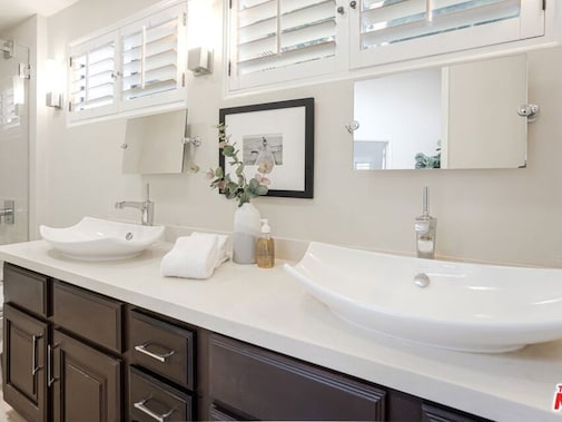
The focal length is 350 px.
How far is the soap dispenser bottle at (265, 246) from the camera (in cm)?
131.9
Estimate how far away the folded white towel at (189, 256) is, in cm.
120.6
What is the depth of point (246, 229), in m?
1.386
